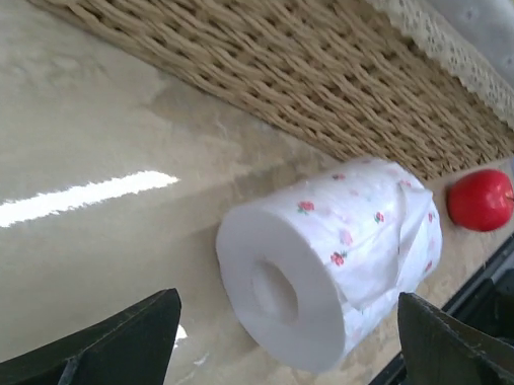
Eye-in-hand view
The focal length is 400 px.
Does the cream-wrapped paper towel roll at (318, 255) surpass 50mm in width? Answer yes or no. yes
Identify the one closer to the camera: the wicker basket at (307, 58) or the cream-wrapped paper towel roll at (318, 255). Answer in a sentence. Between the wicker basket at (307, 58) and the cream-wrapped paper towel roll at (318, 255), the lens is nearest to the cream-wrapped paper towel roll.
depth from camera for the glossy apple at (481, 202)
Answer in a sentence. The range from the camera to the glossy apple at (481, 202) is 46.6cm.
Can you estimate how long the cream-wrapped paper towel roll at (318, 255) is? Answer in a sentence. The estimated length of the cream-wrapped paper towel roll at (318, 255) is 15.1cm.
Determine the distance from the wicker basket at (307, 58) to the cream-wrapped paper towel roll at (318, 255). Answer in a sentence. Going straight from the wicker basket at (307, 58) to the cream-wrapped paper towel roll at (318, 255) covers 13.0cm.
